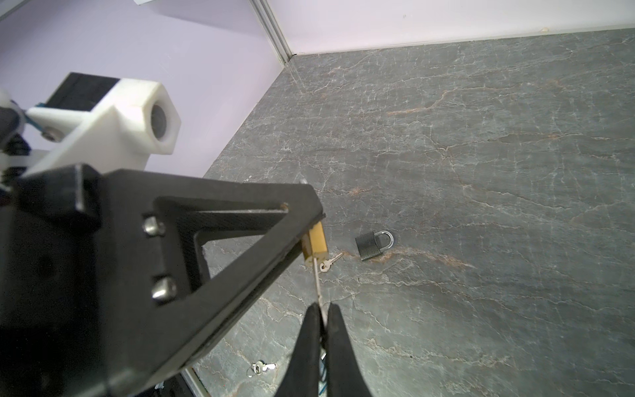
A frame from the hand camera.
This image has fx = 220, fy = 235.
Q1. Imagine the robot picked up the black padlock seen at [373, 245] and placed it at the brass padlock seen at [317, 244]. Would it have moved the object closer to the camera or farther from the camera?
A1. Closer.

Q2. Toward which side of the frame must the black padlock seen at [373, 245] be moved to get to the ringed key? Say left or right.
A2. Left.

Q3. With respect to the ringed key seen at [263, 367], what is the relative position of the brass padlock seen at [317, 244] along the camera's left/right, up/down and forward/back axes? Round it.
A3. Right: 8 cm, up: 20 cm and back: 20 cm.

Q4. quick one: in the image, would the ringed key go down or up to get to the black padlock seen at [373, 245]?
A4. Up.

